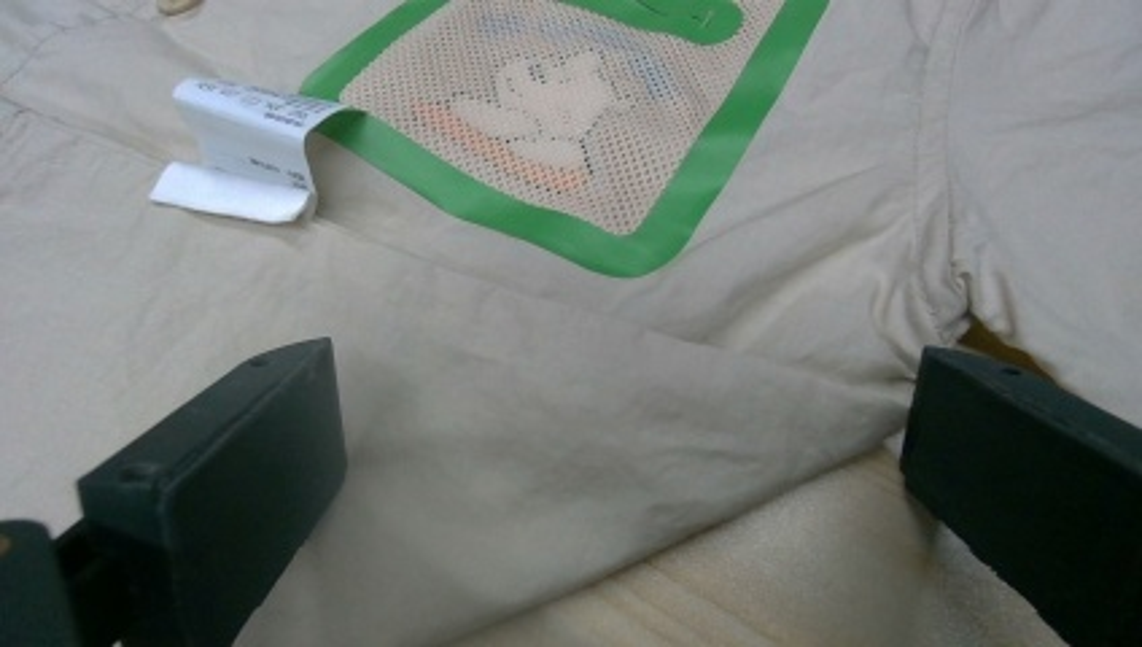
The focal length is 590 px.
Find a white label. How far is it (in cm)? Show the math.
Location: (243, 163)
Opposite edges: (232, 215), (257, 91)
Size in the image = √((257 - 232)² + (215 - 91)²) = 126 px
Actual size ≈ 2.4 cm
Depth = focal length · actual size / size in the image = 590 · 2.4 / 126 = 11.2 cm
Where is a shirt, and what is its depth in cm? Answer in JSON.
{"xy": [445, 351], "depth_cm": 10.0}
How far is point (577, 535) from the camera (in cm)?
8.7
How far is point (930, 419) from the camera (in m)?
0.079
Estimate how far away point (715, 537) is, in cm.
9.1
